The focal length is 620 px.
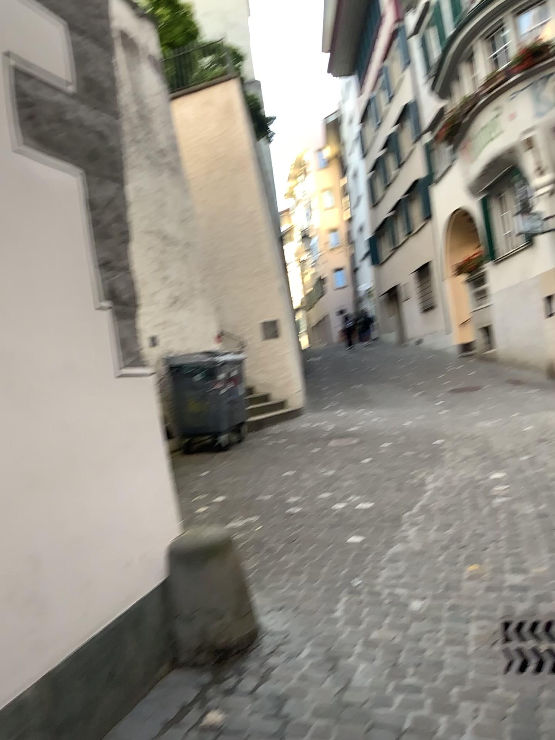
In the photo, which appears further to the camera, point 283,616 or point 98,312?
point 283,616

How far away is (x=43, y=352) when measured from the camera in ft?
7.17

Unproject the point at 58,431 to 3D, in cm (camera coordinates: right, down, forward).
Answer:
(-78, 25, 220)

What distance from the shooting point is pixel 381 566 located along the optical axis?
3.37 m

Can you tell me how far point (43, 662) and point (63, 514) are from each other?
46 cm

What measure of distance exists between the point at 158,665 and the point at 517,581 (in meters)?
1.74

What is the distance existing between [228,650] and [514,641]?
3.77ft

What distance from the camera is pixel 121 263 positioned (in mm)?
2734

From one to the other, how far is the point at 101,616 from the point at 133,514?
41cm

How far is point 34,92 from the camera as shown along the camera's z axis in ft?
7.59

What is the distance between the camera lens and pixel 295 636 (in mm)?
2664

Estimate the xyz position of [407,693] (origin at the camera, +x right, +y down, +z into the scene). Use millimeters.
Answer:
(461, 1165, 2162)

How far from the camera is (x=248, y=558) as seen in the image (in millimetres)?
3725

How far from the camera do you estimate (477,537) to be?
144 inches

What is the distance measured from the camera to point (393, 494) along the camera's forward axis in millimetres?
4824

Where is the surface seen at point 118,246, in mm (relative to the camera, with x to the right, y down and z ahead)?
(-698, -515, 2727)

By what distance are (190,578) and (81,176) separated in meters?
1.71

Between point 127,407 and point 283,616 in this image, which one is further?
point 283,616

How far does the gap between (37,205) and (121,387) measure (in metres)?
0.79

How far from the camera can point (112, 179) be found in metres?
2.73
